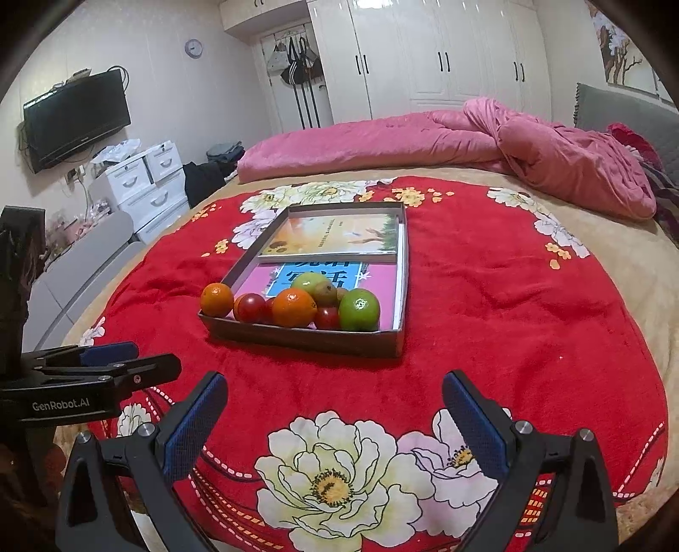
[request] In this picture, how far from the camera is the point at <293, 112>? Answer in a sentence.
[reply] The point at <293, 112> sits about 277.7 cm away.
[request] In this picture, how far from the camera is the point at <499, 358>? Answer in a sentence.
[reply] The point at <499, 358> sits about 19.9 cm away.
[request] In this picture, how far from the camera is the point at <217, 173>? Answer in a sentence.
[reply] The point at <217, 173> sits about 156.0 cm away.
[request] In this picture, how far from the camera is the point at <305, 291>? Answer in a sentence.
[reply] The point at <305, 291> sits about 24.8 cm away.
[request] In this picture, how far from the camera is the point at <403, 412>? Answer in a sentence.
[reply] The point at <403, 412> sits about 18.6 cm away.
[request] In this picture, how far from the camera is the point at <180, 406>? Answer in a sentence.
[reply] The point at <180, 406> sits about 7.4 cm away.
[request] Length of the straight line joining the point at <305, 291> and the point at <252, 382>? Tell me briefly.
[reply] 10.4 cm or so.
